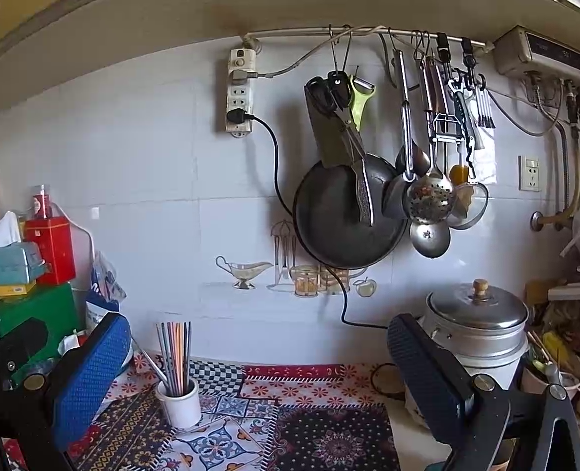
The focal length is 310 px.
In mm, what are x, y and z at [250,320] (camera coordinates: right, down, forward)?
(-95, 208, 729)

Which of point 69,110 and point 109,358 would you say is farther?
point 69,110

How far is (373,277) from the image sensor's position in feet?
2.248

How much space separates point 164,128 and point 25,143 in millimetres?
569

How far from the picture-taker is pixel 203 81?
0.631 meters

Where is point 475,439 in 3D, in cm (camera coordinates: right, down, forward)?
(5.0, 5.2, 5.6)

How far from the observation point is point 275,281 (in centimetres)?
70.6

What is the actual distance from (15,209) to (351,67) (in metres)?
1.132

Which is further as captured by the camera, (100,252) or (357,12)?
(100,252)

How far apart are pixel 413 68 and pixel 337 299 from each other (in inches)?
21.61

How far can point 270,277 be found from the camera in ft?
2.311

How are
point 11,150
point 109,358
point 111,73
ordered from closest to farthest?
point 109,358 < point 111,73 < point 11,150

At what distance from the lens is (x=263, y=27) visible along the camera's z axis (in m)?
0.554

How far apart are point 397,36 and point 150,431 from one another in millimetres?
1002

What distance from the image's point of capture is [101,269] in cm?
63.6

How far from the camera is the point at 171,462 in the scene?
1.426 feet

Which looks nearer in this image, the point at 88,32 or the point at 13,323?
the point at 88,32

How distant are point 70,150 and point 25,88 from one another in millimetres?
276

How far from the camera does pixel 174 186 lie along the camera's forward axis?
682 mm

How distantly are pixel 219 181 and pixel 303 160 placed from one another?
0.194 m

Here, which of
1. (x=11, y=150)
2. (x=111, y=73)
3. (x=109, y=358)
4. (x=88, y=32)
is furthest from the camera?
(x=11, y=150)

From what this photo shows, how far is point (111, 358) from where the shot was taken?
94 mm

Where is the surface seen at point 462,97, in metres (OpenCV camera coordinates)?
(0.363, -0.276, 0.510)
